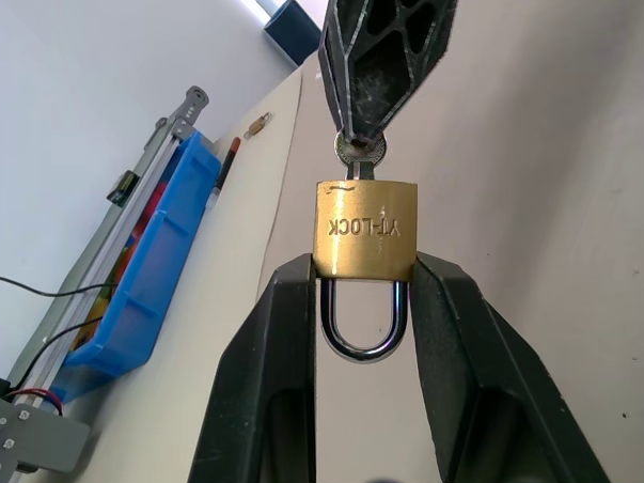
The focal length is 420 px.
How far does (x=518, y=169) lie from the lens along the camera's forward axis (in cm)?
22.0

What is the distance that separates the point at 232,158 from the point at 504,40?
0.426 m

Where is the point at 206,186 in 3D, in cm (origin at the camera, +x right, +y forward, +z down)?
(-16.4, 59.8, -7.8)

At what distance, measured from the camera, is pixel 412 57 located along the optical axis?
3.46 inches

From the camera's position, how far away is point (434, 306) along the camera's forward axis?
0.084 m

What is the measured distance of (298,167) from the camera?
0.434 metres

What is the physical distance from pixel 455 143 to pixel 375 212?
194mm

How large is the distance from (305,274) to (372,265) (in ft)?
0.053

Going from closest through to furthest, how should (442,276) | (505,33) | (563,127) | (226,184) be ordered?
(442,276) → (563,127) → (505,33) → (226,184)

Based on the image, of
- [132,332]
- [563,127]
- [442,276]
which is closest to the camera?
[442,276]

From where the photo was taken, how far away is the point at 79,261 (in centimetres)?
54.9

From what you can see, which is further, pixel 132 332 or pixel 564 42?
pixel 132 332

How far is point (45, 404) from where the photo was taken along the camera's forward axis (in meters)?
0.385

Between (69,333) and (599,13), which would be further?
(69,333)

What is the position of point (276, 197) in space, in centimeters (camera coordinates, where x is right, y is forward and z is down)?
(-4.6, 42.7, -4.5)

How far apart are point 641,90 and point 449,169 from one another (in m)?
0.101

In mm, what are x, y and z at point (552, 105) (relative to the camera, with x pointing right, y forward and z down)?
(128, 230, -76)

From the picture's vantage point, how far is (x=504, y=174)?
224mm

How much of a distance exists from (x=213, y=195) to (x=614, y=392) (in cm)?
52.7

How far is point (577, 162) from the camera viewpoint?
7.75 inches

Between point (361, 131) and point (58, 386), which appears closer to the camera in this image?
point (361, 131)

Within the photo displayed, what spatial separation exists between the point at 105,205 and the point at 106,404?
0.409 metres

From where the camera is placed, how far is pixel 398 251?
0.326 feet
